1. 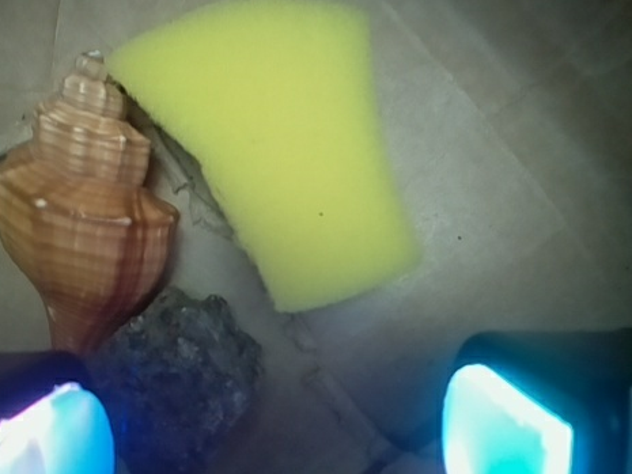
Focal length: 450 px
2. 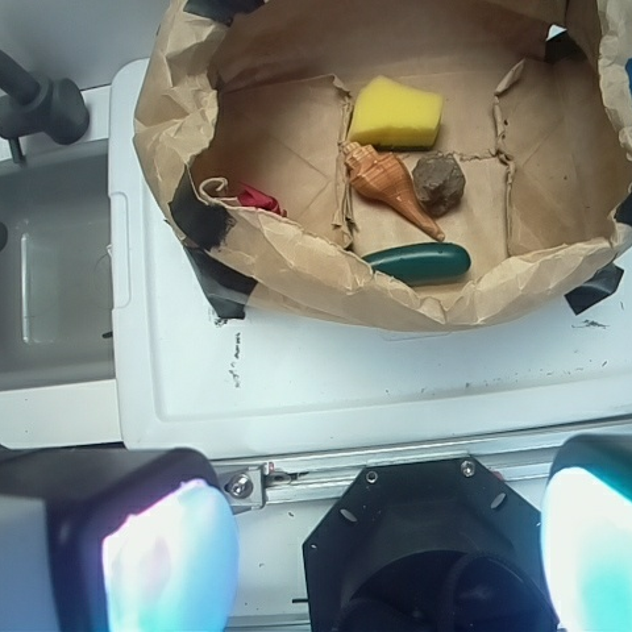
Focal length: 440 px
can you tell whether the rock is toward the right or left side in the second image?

right

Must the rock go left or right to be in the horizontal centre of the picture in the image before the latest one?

right

